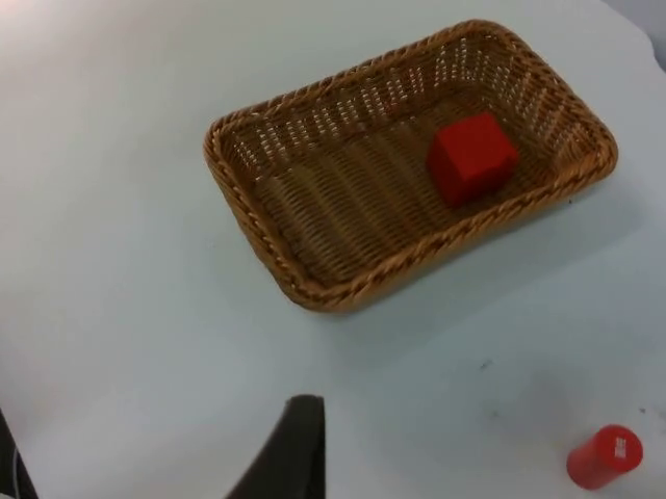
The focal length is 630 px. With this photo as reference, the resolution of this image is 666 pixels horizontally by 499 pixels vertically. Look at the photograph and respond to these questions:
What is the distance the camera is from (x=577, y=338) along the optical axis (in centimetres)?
49.2

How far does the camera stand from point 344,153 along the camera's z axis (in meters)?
0.567

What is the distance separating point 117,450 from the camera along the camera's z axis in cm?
44.7

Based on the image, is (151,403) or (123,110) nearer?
(151,403)

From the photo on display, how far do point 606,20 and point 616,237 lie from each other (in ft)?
0.911

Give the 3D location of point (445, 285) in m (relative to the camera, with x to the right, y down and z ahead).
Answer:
(0.093, 0.015, 0.515)

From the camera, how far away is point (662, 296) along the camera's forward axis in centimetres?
51.1

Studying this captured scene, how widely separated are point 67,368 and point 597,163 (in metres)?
0.436

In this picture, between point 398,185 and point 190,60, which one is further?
point 190,60

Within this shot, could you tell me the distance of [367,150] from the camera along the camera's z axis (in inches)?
22.39

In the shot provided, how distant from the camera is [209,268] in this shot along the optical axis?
1.709 ft

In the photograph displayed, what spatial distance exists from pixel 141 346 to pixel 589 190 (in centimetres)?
40.2

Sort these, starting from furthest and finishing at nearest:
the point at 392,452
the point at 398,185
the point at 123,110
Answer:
the point at 123,110 → the point at 398,185 → the point at 392,452

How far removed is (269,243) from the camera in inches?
18.23

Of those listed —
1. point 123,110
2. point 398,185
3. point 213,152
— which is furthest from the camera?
point 123,110

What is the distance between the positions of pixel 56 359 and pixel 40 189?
16.5cm

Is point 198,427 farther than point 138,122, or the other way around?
point 138,122

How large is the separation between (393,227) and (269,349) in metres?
0.146

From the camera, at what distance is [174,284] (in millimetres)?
513

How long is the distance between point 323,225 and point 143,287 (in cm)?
15.4

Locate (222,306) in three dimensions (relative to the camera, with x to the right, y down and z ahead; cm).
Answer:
(-8.7, 3.1, 50.4)

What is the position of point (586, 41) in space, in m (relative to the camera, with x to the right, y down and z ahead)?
(0.262, -0.233, 0.659)

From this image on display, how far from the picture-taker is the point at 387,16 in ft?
2.211
